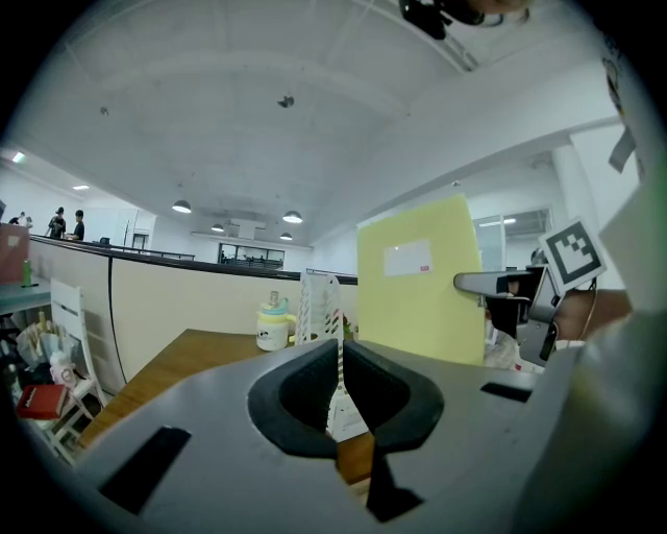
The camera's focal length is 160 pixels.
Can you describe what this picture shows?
A fisheye view from a gripper shows a desk with a bottle, a white perforated item and a yellow folder-like object held by another gripper, with a partition and a large white room behind.
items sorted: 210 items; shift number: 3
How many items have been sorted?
210 items have been sorted.
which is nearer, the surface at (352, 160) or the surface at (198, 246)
the surface at (352, 160)
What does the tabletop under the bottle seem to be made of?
Wood or wood-look laminate
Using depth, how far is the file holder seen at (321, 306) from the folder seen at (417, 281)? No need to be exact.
0.3 metres
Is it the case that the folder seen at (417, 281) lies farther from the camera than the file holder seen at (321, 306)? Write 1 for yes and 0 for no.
0
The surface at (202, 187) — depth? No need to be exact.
3.6 metres
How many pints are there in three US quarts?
There are six pints in three US quarts.
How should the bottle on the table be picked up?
Grip it gently around the body and keep it upright in case there is liquid inside.
